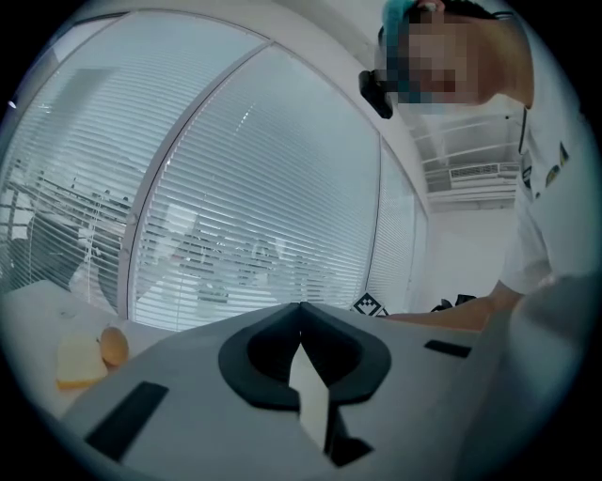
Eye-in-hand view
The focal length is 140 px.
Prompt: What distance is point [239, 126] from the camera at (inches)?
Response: I'd say 16in.

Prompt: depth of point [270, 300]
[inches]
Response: It's about 19in away.

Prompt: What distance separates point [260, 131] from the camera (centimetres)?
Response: Roughly 44cm from the viewpoint.

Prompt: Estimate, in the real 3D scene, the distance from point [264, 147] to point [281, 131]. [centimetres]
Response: That's roughly 12cm.

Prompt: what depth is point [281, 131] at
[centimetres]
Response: It's roughly 49cm from the lens.

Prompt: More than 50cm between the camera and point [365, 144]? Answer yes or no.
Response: yes

